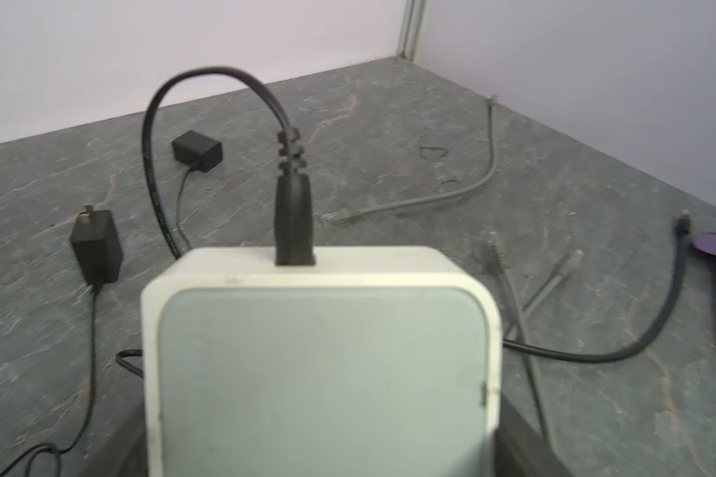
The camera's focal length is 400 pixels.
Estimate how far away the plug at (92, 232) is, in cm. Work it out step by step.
Real size ~ 6.2 cm
Edges: (85, 206), (106, 282)
Size in pixels = sqrt((106 - 85)**2 + (282 - 206)**2) = 79 px
Depth = focal length * real size / size in pixels = 400 * 6.2 / 79 = 31.4 cm
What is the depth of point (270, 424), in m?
0.077
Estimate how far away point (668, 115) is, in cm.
55.7
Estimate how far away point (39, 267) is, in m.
0.347
